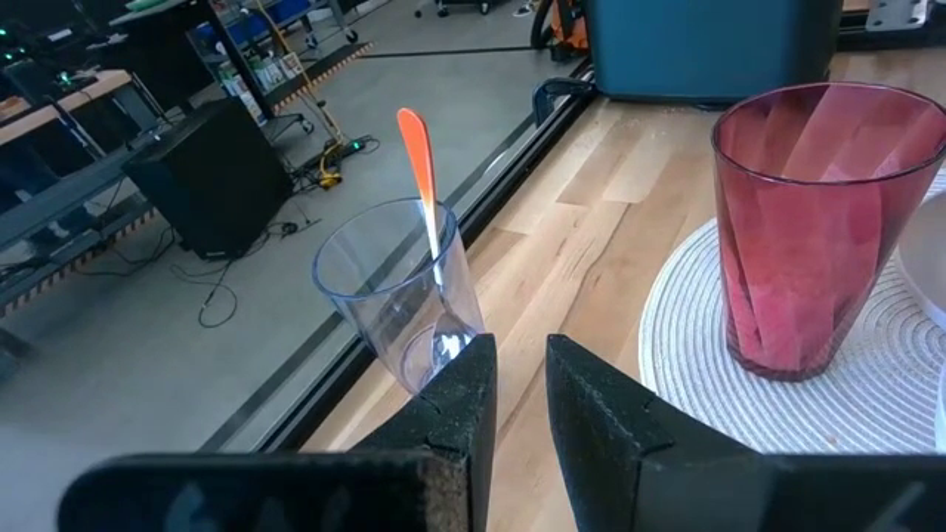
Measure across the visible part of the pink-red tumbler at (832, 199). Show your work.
True size ≈ 14.1 cm
Endpoints: (826, 84), (840, 343)
Size in pixels = √((840 - 826)² + (343 - 84)²) = 259 px
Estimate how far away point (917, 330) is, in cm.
29.4
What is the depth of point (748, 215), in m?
0.215
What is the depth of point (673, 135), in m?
0.528
